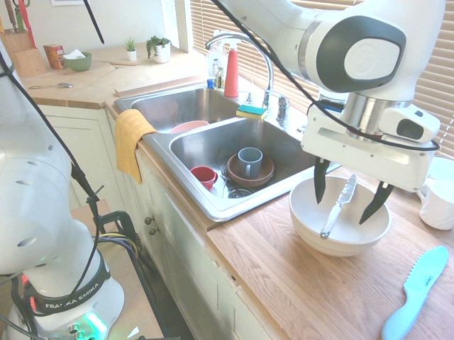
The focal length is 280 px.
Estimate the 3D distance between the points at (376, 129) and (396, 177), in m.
0.083
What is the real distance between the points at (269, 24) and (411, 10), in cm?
16.9
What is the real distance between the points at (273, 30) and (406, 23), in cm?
16.3
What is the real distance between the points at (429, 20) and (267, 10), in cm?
19.4
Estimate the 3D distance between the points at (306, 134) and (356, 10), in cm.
21.3
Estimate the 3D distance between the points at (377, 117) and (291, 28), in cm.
17.0
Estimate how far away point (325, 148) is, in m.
0.475
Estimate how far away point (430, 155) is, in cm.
37.1
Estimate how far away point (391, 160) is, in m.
0.412
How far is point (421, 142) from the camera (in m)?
0.372
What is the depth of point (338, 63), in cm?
31.6
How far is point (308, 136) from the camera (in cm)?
49.1
